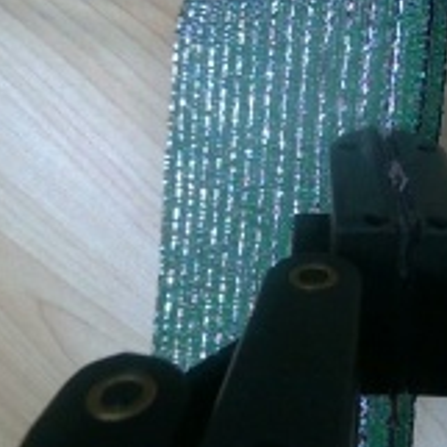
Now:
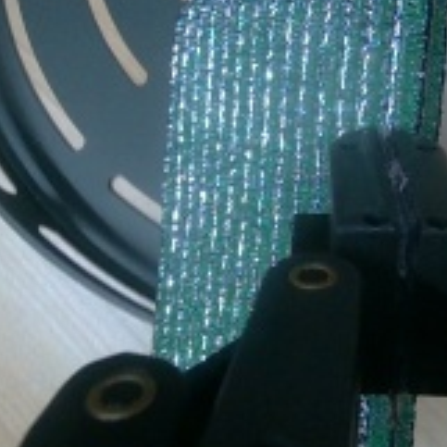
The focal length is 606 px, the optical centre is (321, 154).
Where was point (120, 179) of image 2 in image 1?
out of view
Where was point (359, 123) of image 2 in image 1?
moved
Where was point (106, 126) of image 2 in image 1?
out of view
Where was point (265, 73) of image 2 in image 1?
moved
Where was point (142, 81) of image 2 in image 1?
out of view
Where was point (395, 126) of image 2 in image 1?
moved
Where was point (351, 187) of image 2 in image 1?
on the gripper
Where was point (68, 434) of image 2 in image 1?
on the gripper
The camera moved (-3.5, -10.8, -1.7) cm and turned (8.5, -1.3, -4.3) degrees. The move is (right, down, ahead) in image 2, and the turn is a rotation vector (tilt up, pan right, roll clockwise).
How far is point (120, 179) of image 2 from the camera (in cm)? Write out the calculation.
In image 1: out of view, so can't triangulate
Estimated depth ≈ 26.5 cm
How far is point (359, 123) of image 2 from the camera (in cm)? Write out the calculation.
In image 1: it moved, so can't triangulate
Estimated depth ≈ 12.7 cm
